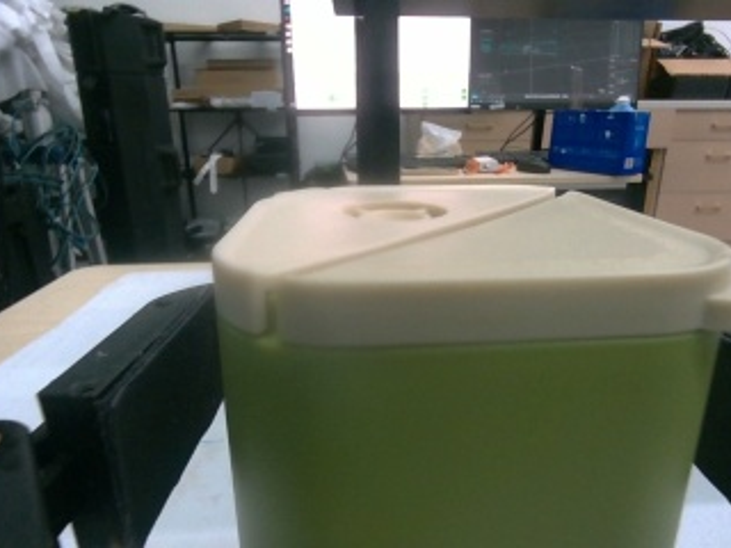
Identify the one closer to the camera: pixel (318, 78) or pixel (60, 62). pixel (318, 78)
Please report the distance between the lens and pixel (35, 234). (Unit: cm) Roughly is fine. 174 cm
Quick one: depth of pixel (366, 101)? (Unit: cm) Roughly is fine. 18 cm
